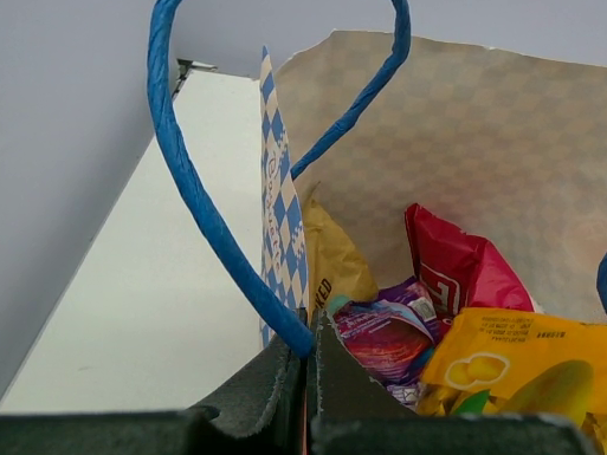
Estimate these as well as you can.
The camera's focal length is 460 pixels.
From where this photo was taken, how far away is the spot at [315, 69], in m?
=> Approximately 0.237 m.
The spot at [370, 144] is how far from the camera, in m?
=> Depth: 0.284 m.
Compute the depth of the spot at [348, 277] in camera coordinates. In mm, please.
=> 309 mm.
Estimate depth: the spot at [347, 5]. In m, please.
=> Roughly 0.568 m from the viewpoint.
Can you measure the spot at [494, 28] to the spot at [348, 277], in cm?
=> 41.4 cm or so.
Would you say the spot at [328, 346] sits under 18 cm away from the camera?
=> Yes
